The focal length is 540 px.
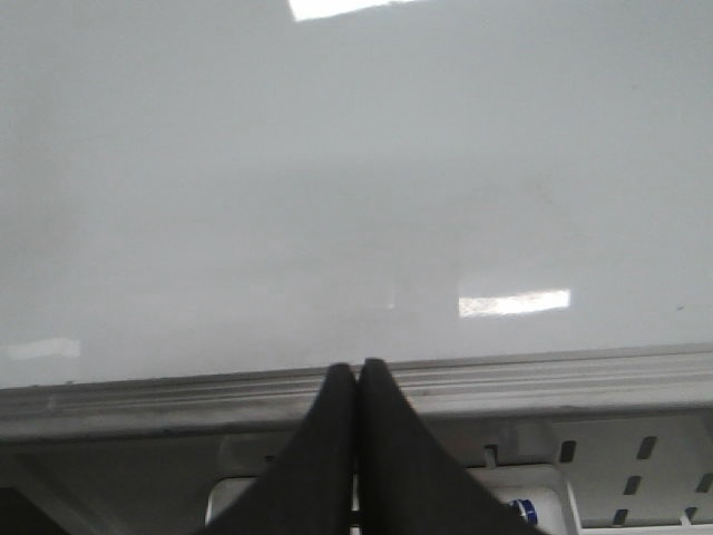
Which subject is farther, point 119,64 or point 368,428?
point 119,64

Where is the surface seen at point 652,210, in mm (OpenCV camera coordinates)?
(93, -15, 176)

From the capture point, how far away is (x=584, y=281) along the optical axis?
0.18m

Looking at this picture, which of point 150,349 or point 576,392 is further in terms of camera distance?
point 150,349

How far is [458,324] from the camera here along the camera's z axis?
18.6cm

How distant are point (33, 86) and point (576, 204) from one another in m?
0.20

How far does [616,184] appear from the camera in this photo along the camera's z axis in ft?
0.58

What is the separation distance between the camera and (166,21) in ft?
0.64

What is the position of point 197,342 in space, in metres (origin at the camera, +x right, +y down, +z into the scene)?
(-0.059, 0.031, 0.197)

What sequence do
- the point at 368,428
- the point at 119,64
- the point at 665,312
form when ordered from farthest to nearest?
the point at 119,64
the point at 665,312
the point at 368,428

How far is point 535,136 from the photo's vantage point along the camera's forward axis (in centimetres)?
18.0

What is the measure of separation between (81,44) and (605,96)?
184 mm

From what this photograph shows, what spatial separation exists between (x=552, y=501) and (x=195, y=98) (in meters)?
0.27

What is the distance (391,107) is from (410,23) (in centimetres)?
2.8

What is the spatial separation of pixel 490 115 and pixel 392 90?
0.03m

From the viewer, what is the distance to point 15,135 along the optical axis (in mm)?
205

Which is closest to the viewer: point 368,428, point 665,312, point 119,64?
point 368,428

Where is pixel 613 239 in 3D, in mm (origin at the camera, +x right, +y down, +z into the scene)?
(82, -5, 178)

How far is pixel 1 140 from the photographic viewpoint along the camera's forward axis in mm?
206

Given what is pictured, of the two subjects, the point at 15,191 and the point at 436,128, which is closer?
the point at 436,128

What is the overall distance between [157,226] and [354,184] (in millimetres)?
73

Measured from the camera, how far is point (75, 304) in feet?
0.66

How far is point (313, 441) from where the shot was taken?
0.08 meters
